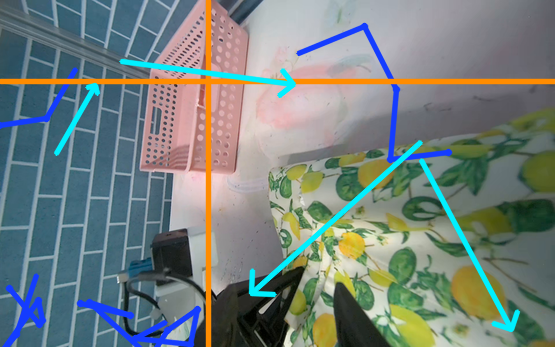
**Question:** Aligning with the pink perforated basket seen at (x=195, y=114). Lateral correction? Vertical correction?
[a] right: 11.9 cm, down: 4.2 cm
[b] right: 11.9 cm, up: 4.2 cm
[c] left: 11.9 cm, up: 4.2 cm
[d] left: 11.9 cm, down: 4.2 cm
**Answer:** c

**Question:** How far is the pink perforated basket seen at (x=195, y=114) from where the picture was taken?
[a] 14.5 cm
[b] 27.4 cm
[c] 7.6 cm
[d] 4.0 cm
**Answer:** b

